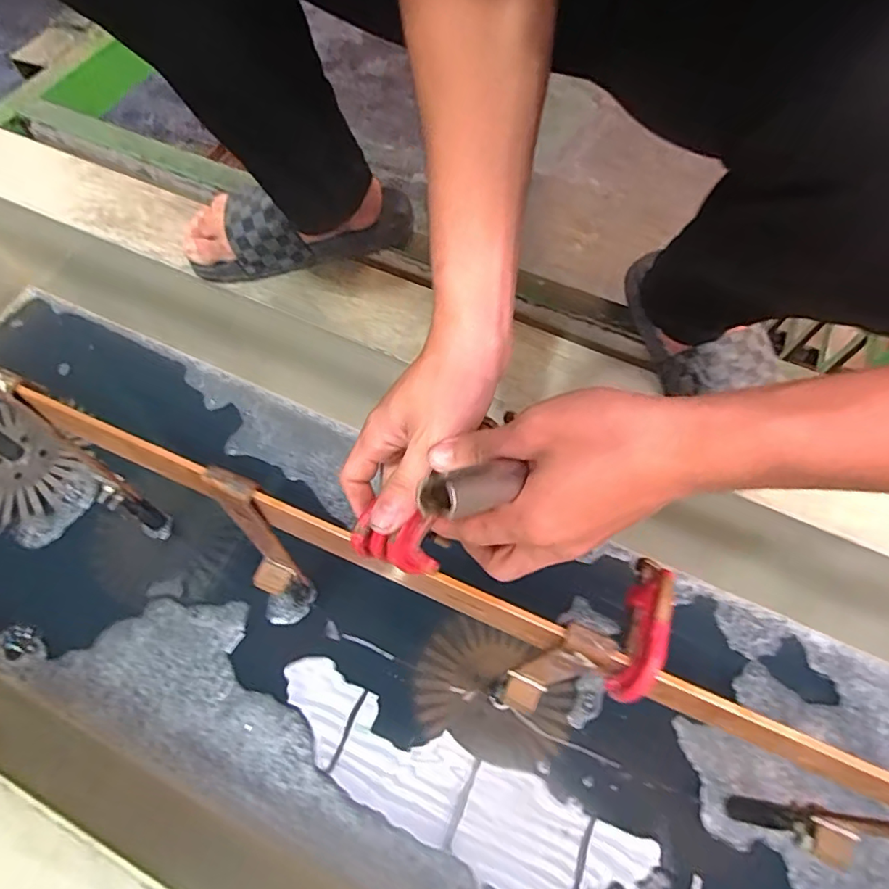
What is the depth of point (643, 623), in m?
0.37
